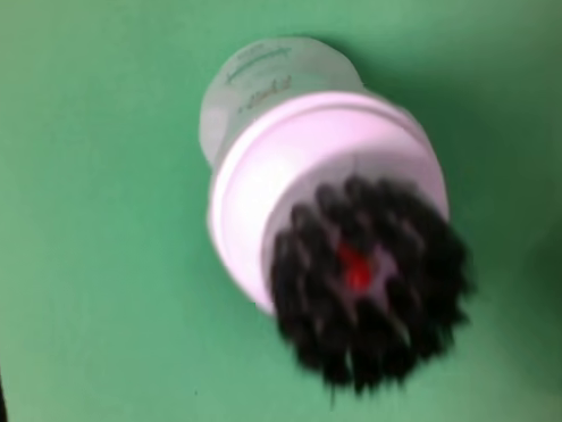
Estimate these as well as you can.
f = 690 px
nearer to lens (point 355,398 / point 97,61): point 97,61
point 555,150 depth (from camera) (meters): 0.26
point 495,11 depth value (meters): 0.24
dist point 97,61 to point 120,226 (meters): 0.06
